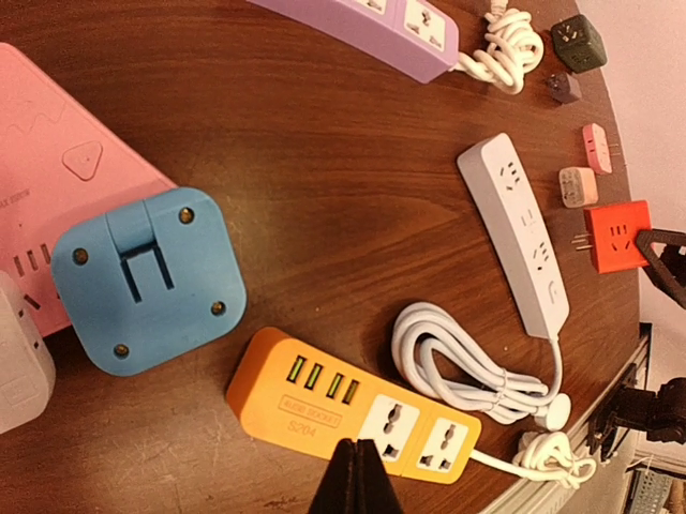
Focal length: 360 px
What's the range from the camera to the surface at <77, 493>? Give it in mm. Roughly 120 mm
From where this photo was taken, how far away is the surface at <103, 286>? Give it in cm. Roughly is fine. Roughly 10 cm
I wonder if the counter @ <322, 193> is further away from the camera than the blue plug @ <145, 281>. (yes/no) Yes
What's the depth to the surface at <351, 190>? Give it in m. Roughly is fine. Roughly 0.21 m
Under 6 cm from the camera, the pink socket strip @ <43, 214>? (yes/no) No
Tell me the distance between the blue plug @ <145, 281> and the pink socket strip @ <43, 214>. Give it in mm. Roughly 49 mm
